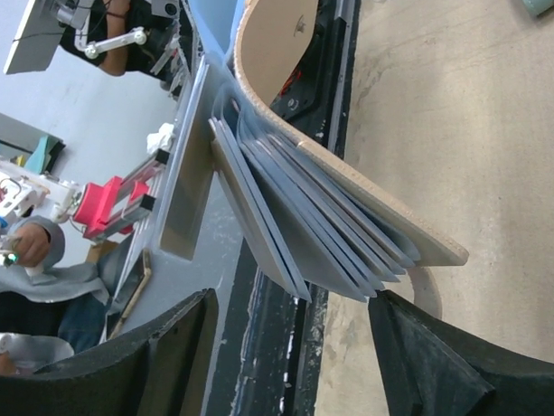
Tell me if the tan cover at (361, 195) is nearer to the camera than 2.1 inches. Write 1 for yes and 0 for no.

0

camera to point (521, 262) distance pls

approx. 20.4 centimeters

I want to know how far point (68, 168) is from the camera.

approx. 282.6 centimeters

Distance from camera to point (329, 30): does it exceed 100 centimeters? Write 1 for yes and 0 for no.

0

